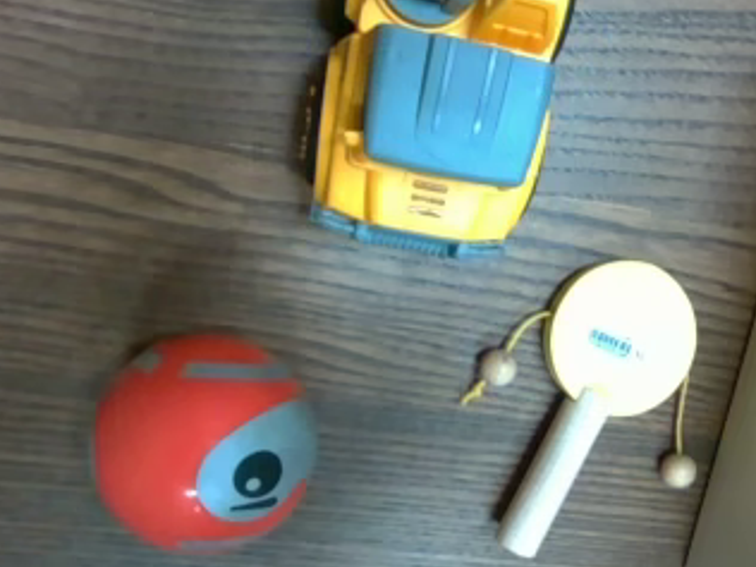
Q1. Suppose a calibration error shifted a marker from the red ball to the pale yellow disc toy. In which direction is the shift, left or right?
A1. right

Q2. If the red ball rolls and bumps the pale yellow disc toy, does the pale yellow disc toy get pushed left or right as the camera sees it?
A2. right

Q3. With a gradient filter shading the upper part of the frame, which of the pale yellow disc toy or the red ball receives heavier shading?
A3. the pale yellow disc toy

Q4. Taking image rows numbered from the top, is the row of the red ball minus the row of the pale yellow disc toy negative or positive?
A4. positive

